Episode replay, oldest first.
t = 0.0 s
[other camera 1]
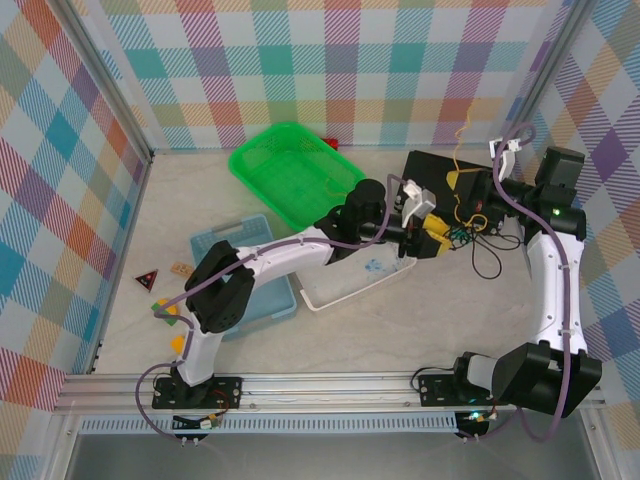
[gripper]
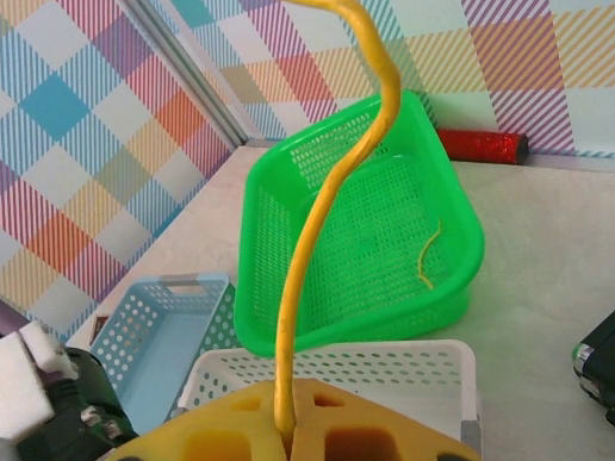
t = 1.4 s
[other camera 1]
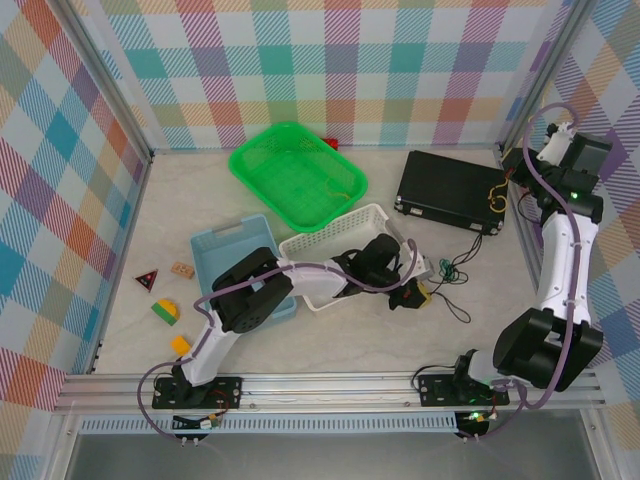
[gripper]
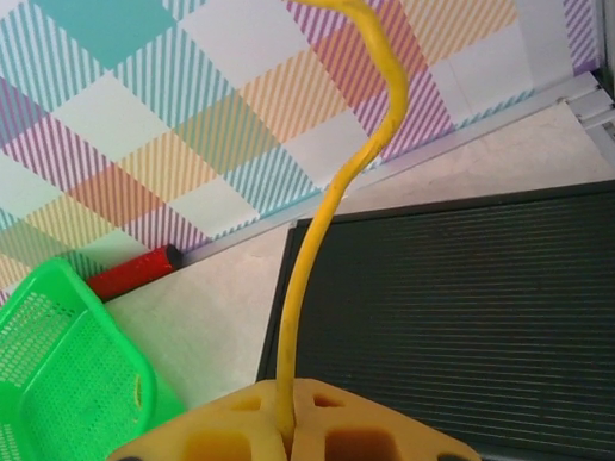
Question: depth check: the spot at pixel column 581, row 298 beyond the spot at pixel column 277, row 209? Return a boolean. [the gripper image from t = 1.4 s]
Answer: false

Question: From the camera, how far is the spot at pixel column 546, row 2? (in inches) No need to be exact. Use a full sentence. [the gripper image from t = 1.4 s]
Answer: The camera sees the spot at pixel column 546, row 2 at a depth of 17 inches.

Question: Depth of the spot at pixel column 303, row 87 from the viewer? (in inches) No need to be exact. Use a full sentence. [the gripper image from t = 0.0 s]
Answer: The spot at pixel column 303, row 87 appears at a camera distance of 31 inches.

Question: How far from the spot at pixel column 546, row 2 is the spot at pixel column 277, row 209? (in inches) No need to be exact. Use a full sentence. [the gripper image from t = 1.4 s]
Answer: A string stretched from the spot at pixel column 277, row 209 to the spot at pixel column 546, row 2 would measure 14 inches.

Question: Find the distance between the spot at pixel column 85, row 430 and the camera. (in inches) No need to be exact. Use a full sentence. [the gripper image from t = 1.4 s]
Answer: The estimated depth of the spot at pixel column 85, row 430 from the camera is 22 inches.

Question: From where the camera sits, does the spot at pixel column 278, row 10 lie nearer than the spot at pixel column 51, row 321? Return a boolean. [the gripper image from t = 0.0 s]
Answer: true

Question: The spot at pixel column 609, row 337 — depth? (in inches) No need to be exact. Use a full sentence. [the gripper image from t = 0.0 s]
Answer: Looking through the camera, the spot at pixel column 609, row 337 is about 14 inches away.

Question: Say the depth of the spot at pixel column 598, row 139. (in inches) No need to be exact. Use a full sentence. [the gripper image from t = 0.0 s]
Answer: Along the camera's viewing axis, the spot at pixel column 598, row 139 is 22 inches out.

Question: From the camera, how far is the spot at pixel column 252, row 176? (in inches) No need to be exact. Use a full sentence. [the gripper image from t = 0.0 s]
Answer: From where the picture was taken, the spot at pixel column 252, row 176 is about 27 inches away.

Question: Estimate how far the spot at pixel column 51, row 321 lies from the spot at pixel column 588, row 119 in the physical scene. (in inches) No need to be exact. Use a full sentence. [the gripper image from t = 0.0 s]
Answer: Measured point to point, the spot at pixel column 588, row 119 and the spot at pixel column 51, row 321 are 36 inches apart.

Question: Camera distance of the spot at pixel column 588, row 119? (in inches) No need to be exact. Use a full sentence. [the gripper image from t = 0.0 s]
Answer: The estimated depth of the spot at pixel column 588, row 119 from the camera is 21 inches.

